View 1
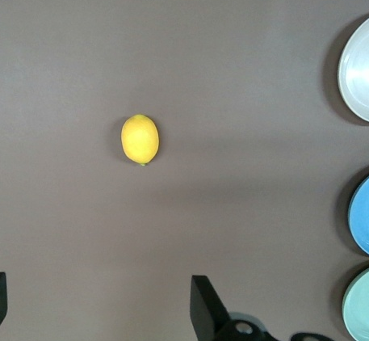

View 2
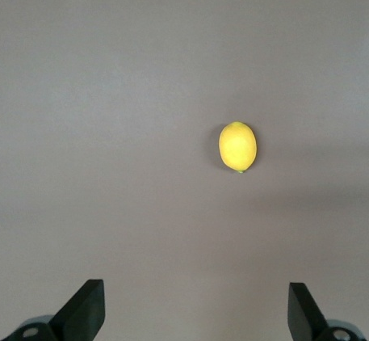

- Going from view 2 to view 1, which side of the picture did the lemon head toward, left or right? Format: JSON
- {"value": "left"}
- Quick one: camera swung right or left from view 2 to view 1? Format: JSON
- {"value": "right"}
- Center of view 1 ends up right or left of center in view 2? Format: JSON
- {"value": "right"}
